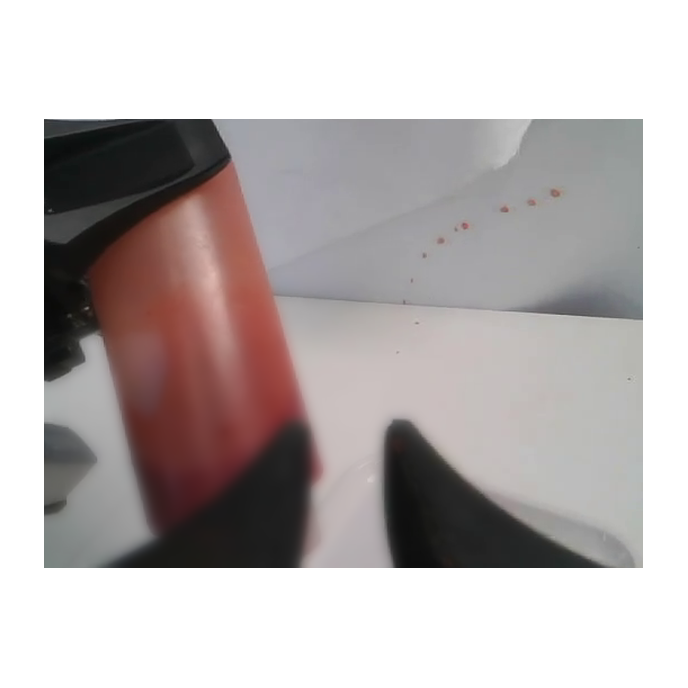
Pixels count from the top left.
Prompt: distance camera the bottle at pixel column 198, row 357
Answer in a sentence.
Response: The camera is 17.1 centimetres from the bottle at pixel column 198, row 357.

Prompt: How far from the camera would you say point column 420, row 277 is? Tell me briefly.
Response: Close to 61.6 centimetres.

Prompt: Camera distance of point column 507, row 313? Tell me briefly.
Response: Maybe 59.5 centimetres.

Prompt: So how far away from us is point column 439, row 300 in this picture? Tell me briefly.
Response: 62.8 centimetres from the camera.

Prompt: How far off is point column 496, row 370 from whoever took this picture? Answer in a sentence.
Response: The depth is 51.7 centimetres.

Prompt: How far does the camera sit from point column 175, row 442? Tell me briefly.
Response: Roughly 17.2 centimetres.

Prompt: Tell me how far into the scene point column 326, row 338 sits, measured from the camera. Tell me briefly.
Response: 61.1 centimetres from the camera.

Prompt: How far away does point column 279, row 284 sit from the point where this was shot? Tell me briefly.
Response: Close to 70.4 centimetres.

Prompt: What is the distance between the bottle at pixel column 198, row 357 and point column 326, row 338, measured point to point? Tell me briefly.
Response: Looks like 44.0 centimetres.

